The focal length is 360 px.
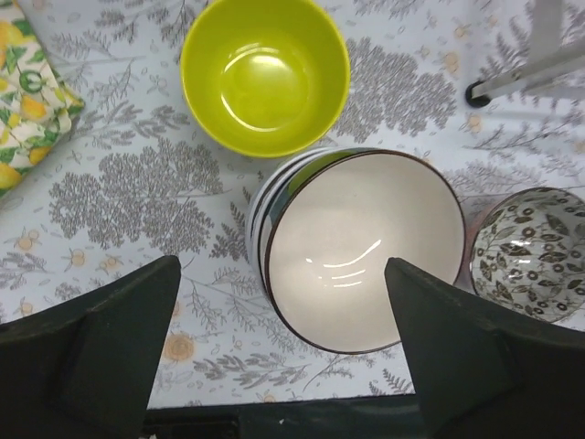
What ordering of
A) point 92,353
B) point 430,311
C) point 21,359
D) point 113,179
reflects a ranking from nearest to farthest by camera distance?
1. point 21,359
2. point 92,353
3. point 430,311
4. point 113,179

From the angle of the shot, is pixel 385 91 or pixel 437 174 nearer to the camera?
pixel 437 174

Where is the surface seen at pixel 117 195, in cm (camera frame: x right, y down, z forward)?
(-14.9, -2.4, 31.7)

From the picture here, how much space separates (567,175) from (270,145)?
29.4 centimetres

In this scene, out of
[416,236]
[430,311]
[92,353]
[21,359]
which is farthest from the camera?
[416,236]

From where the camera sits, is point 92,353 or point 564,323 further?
point 564,323

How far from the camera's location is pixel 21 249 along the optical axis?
1.042 feet

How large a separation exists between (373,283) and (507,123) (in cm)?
22.1

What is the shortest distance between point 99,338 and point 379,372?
326 millimetres

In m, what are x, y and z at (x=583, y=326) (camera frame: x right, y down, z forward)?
(0.307, 0.107, 0.364)

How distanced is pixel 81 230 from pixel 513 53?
423 mm

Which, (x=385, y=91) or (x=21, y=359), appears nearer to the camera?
(x=21, y=359)

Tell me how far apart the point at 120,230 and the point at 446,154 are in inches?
12.08

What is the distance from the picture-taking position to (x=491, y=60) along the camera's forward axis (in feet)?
1.06

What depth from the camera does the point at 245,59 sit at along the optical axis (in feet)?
0.90

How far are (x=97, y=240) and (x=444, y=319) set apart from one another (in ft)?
1.01

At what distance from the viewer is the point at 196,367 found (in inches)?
13.47

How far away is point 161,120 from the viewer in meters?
0.31

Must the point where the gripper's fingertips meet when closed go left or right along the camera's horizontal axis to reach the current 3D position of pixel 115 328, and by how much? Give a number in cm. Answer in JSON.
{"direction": "left", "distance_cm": 4.4}

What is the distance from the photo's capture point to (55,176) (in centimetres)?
31.1

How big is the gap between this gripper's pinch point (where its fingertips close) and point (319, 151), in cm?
9.7

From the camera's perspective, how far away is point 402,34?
1.034 ft

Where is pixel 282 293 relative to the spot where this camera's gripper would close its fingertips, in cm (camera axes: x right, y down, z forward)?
(0.0, 2.2, 5.3)

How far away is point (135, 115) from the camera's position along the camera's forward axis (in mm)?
309

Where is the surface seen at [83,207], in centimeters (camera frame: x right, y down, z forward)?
(-17.9, -1.4, 31.6)

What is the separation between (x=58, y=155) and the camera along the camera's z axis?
30.9 cm

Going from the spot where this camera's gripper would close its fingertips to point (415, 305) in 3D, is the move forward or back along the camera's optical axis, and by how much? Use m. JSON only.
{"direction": "back", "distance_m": 0.032}
